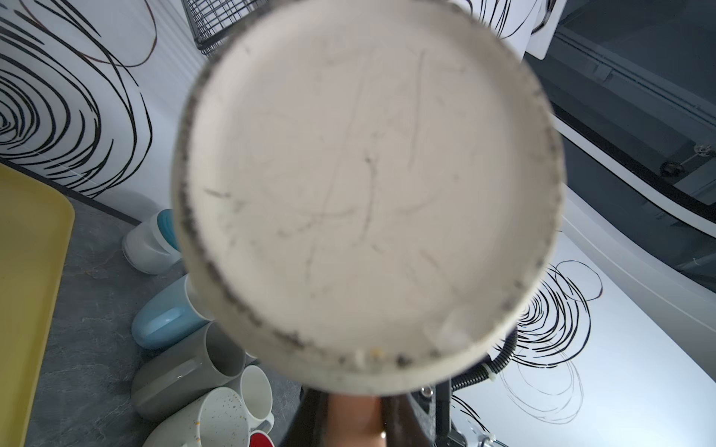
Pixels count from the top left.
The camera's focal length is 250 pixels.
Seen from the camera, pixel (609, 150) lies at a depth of 64.9 inches.
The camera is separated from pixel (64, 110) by 13.5 inches.
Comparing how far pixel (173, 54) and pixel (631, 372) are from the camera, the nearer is pixel (173, 54).
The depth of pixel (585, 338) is 27.3 inches.
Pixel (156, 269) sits 17.0 inches from the camera.
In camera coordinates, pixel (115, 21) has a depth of 12.2 inches.
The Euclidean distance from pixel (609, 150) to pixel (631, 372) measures 63.9 inches.
